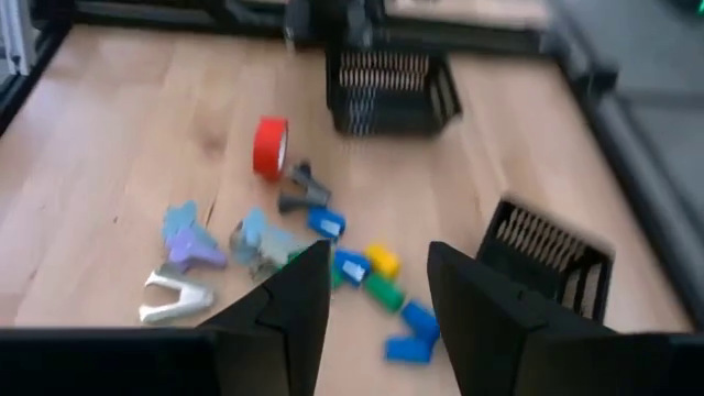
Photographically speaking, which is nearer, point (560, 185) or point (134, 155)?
point (134, 155)

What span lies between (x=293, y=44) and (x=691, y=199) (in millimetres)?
554

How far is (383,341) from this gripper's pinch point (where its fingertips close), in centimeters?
23.3

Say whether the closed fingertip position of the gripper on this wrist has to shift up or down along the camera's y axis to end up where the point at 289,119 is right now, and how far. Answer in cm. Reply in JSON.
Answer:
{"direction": "up", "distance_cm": 11.5}

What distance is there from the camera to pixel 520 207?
0.349 m

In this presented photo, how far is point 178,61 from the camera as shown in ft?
1.533

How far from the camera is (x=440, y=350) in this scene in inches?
12.49

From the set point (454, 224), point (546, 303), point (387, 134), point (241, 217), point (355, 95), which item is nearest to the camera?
point (546, 303)

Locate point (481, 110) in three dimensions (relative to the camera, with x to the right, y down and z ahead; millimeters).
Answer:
(179, -120, 490)

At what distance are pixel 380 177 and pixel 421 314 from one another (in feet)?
0.525

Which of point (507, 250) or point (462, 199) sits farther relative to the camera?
point (462, 199)

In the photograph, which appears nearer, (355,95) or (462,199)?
(462,199)

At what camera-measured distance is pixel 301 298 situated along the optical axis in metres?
0.068

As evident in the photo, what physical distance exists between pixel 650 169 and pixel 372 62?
39.1cm

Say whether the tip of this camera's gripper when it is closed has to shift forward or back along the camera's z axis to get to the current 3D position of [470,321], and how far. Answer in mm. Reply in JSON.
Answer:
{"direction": "back", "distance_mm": 31}

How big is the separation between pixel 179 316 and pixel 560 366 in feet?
1.034

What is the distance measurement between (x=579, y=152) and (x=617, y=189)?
65 mm

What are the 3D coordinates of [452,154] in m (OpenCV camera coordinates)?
(0.126, -0.054, 0.441)

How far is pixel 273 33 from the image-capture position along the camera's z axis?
0.507 m

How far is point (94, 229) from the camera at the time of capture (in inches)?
13.19

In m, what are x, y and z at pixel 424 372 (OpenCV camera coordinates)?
(0.063, 0.150, 0.306)

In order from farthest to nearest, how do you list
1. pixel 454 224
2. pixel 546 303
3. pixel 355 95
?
pixel 355 95
pixel 454 224
pixel 546 303

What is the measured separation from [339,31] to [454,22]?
0.198m

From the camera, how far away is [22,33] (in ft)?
1.363

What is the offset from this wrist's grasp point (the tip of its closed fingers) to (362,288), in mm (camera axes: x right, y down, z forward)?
(0, 67, 228)

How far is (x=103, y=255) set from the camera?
0.323 meters

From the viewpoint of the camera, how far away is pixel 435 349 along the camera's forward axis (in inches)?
12.48
